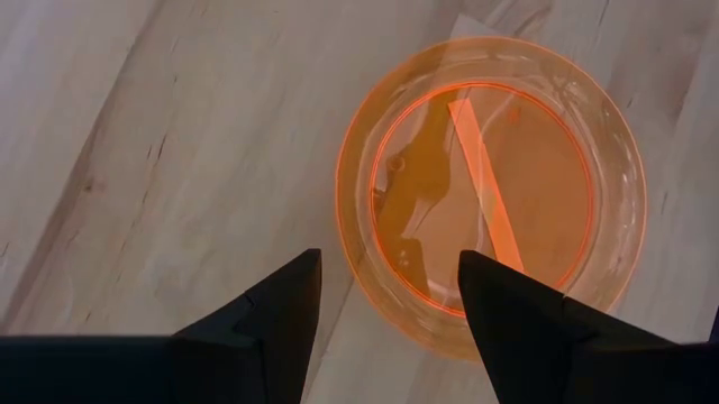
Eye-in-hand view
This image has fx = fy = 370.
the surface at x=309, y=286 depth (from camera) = 0.087 m
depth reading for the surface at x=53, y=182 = 0.159 m
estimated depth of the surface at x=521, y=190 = 0.187 m
